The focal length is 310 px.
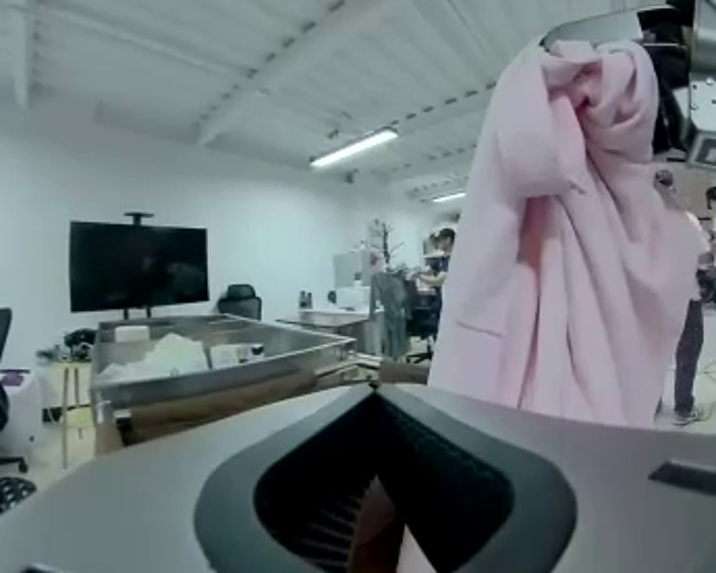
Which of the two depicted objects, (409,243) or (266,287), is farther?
(409,243)

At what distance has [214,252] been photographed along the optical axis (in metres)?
3.302

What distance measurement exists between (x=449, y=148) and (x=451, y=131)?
1.605 feet

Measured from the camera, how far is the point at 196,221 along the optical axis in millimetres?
3130

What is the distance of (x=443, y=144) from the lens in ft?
12.634

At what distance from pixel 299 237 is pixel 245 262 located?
888 mm

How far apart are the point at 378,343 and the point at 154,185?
3.035 meters

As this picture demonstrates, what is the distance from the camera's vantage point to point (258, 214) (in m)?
3.699

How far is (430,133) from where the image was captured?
137.65 inches

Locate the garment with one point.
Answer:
[569,239]

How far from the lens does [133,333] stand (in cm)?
72.0

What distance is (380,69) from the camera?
224.8cm

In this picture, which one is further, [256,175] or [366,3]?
[256,175]

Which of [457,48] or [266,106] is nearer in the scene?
[457,48]

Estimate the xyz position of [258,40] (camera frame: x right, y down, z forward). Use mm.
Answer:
(-762, -1753, 1795)

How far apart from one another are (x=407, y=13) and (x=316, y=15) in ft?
2.063

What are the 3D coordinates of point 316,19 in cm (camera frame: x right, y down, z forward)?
(-30.9, -177.6, 163.4)

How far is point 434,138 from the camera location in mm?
3633
